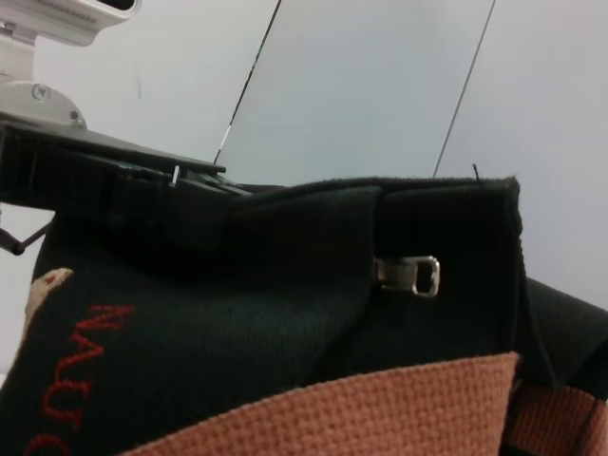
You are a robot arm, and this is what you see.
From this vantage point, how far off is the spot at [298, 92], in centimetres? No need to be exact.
89 cm

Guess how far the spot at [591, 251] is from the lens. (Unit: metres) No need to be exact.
0.58 m

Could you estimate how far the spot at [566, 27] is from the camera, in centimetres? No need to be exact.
67 cm

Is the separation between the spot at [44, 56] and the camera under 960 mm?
yep

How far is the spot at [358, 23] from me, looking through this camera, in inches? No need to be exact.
34 in

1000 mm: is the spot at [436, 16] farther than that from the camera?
nope

